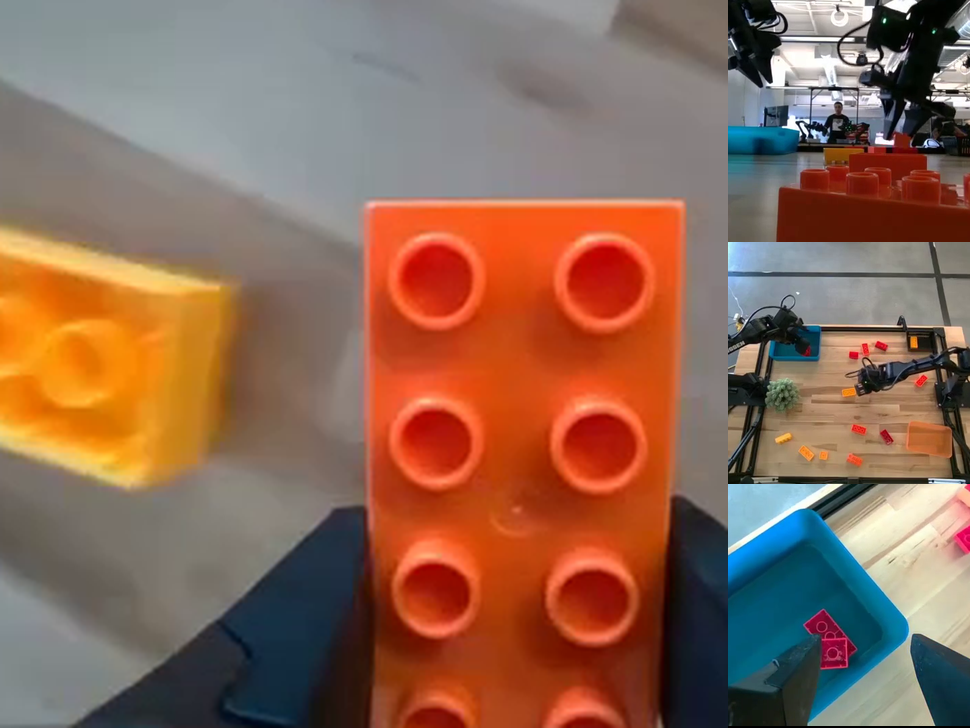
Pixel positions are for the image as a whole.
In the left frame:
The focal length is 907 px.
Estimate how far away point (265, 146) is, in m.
0.146
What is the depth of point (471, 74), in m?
0.136
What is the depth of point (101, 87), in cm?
15.2
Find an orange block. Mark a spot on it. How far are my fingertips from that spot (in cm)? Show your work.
Where the fingertips would meet: at (498, 545), depth ≈ 10.9 cm
Orange block: at (520, 482), depth ≈ 8.9 cm
Forward = object depth - fingertip depth = 8.9 - 10.9 = -2.0 cm
Right of the fingertips ≈ 0.0 cm
Down from the fingertips ≈ -1.0 cm
Straight-line distance = √(forward² + right² + down²) = √((-2.0)² + 0.0² + (-1.0)²) = 2.2 cm
